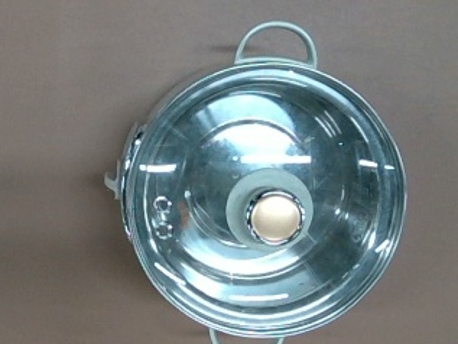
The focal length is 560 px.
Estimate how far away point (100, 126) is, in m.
0.610
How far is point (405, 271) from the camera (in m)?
0.622
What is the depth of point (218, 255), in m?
0.543
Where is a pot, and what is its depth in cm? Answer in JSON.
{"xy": [259, 184], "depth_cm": 44.3}
